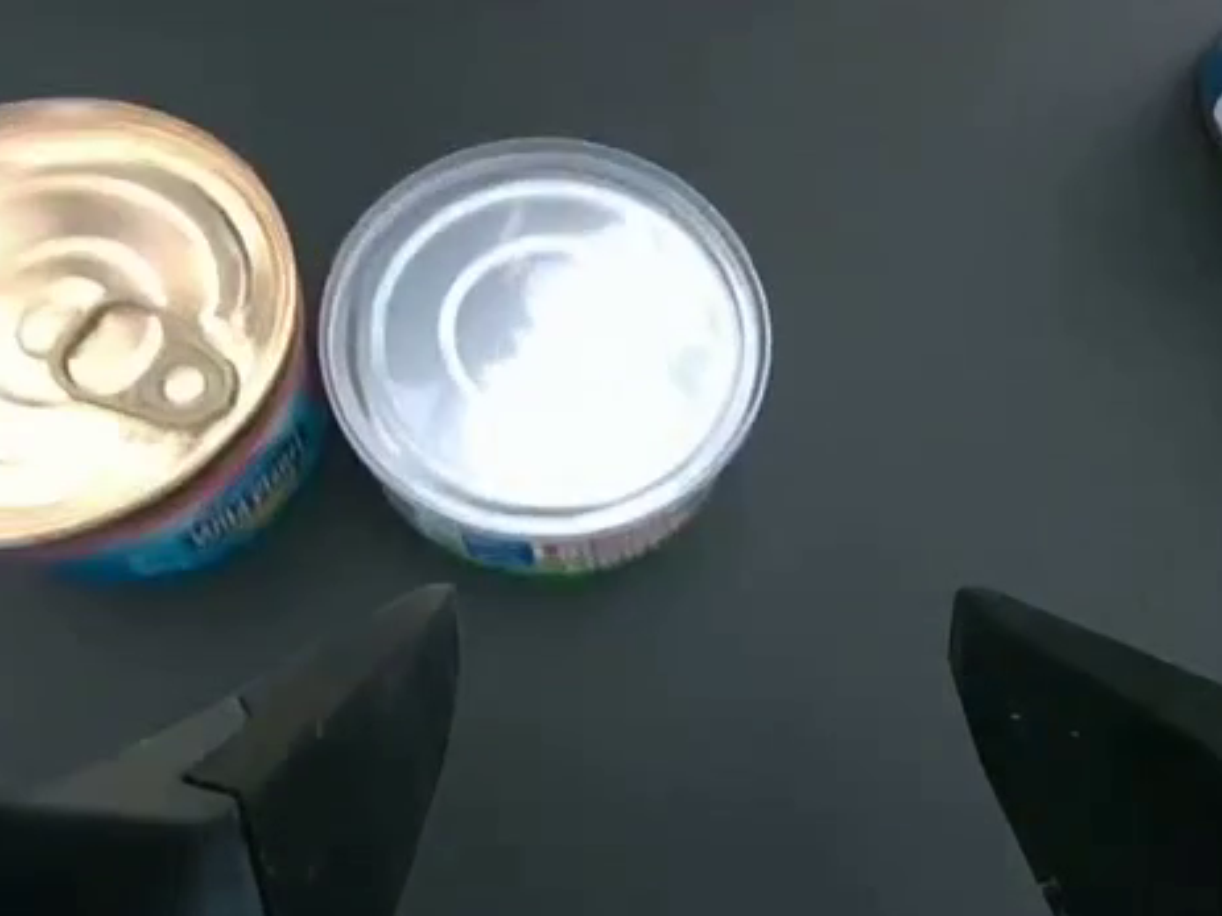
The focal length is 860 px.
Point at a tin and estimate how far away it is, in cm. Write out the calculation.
Position in the image: (547, 328)
Edge pixels: (357, 227), (720, 469)
Size in the image = √((720 − 357)² + (469 − 227)²) = 436 px
True size ≈ 8.1 cm
Depth = focal length × true size ÷ size in the image = 860 × 8.1 ÷ 436 = 16.0 cm
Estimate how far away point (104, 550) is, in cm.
14.0
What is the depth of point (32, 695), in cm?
16.1
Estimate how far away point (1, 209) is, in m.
0.148
